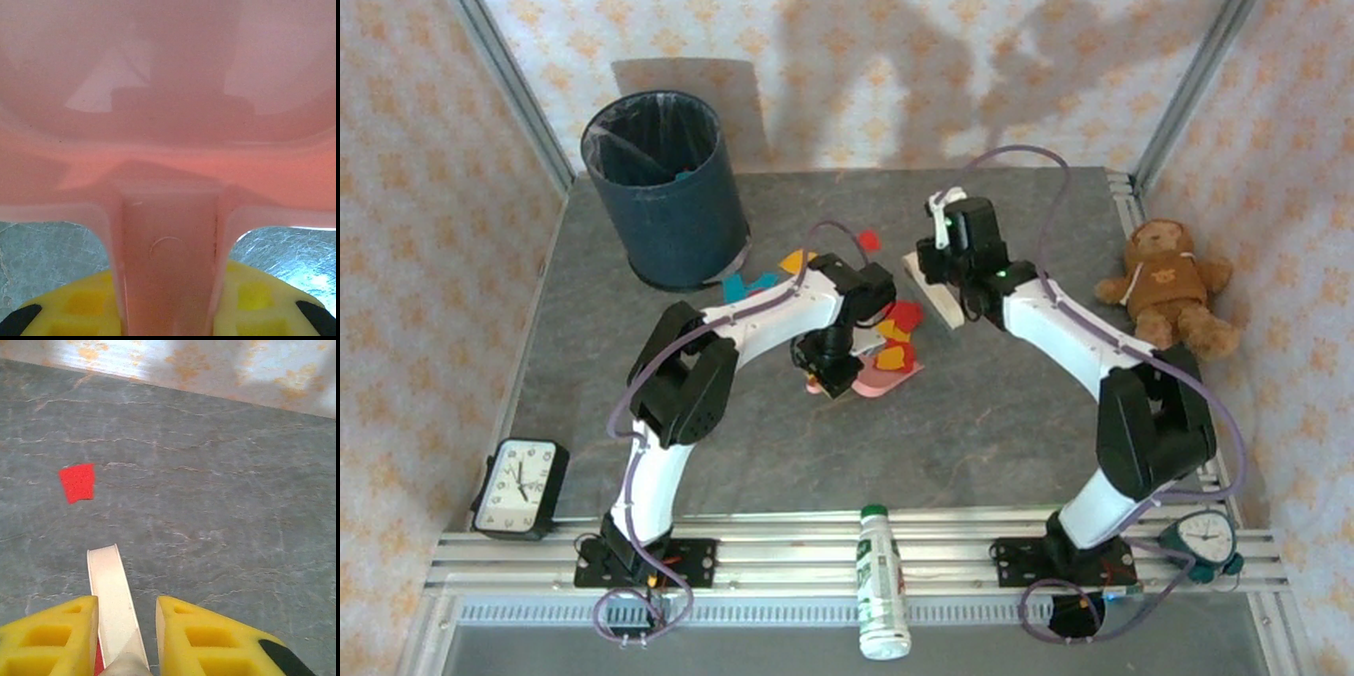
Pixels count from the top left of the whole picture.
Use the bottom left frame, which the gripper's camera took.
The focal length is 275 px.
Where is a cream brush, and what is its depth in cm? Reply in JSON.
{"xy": [111, 592], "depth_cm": 16.2}
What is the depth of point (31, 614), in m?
0.247
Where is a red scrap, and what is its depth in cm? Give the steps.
Position in the image: (76, 482)
Opposite edges: (63, 486), (95, 480)
Size in the image = √((95 − 63)² + (486 − 480)²) = 33 px
Actual size ≈ 3.6 cm
Distance from the camera = focal length × actual size ÷ size in the image = 275 × 3.6 ÷ 33 = 30.0 cm
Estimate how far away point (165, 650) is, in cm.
7.4
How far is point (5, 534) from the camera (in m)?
0.283
